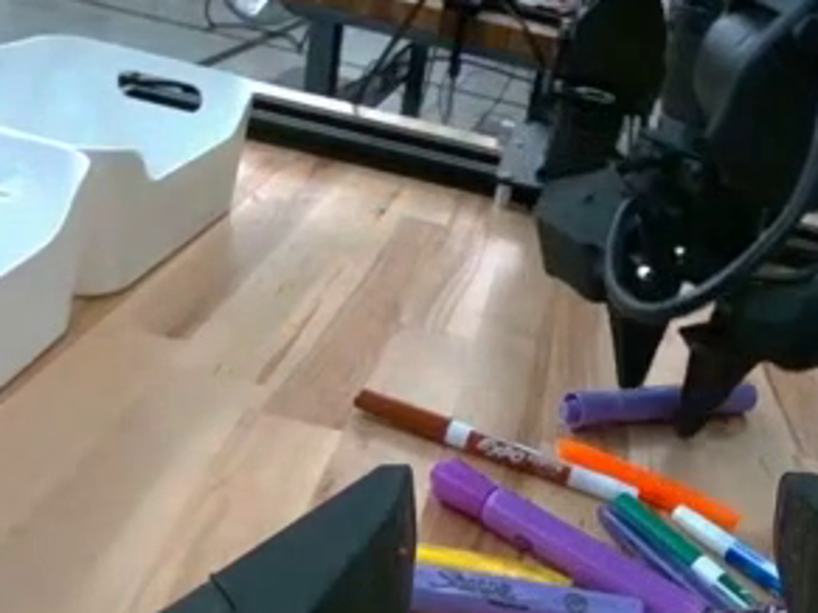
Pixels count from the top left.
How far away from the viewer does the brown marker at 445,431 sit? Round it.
About 0.42 metres from the camera.
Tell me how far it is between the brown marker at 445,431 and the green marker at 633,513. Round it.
roughly 0.09 metres
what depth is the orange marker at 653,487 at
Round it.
Depth: 0.41 metres.
